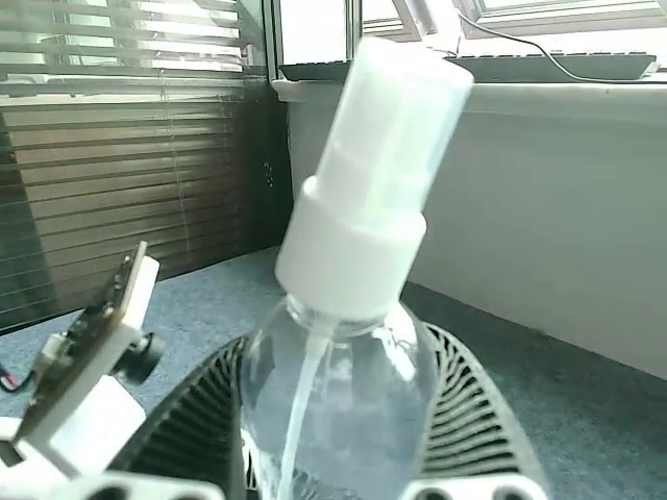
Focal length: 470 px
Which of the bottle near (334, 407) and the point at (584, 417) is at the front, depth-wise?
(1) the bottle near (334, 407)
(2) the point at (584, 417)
1
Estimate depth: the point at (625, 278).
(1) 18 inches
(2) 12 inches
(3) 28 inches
1
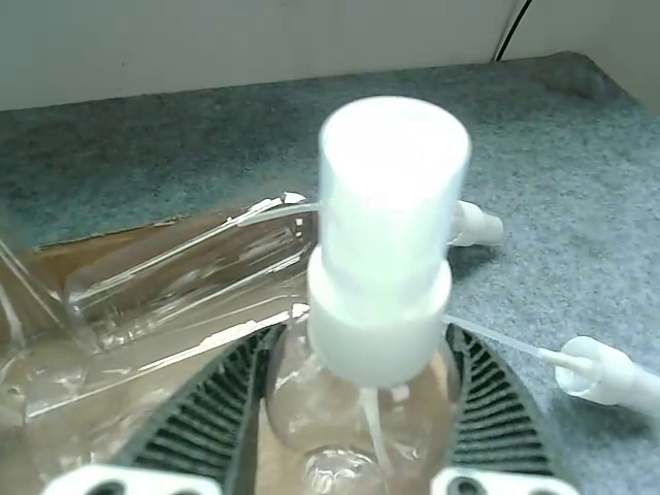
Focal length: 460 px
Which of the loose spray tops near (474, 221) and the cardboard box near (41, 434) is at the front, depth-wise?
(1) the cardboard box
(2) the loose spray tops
1
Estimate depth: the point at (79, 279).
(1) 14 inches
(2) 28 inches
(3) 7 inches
3
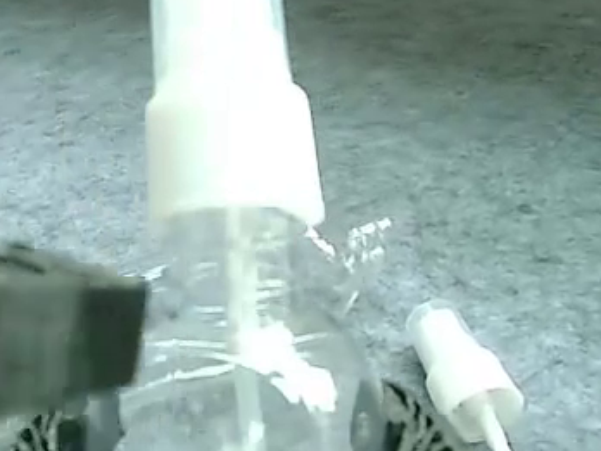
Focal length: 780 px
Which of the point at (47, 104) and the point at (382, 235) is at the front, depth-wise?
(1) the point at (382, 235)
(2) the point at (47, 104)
1
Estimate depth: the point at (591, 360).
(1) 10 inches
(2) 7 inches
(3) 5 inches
1
